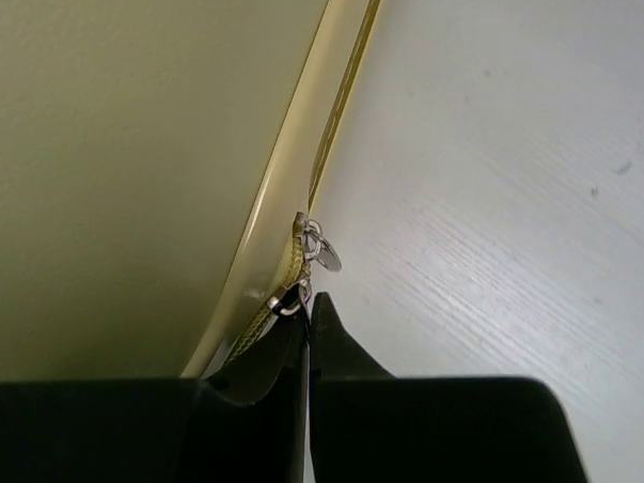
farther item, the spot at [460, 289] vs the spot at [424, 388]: spot at [460, 289]
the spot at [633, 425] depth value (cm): 20.5
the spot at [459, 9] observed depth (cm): 26.7
